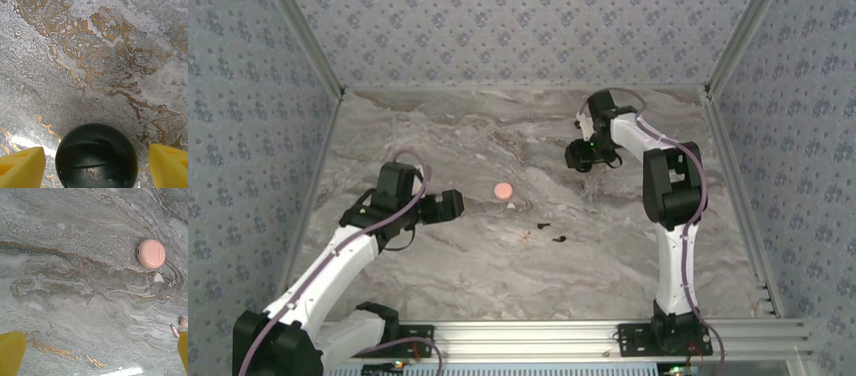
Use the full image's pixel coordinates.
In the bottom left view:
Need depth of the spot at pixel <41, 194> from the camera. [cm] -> 21.7 centimetres
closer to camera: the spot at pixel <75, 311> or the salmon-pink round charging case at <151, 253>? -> the spot at pixel <75, 311>
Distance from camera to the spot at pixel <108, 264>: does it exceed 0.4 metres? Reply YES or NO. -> NO
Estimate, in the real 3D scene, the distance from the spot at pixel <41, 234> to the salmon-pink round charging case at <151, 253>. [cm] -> 16.7 centimetres
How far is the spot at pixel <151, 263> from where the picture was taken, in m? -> 0.242 metres
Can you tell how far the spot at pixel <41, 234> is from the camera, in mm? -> 209 millimetres
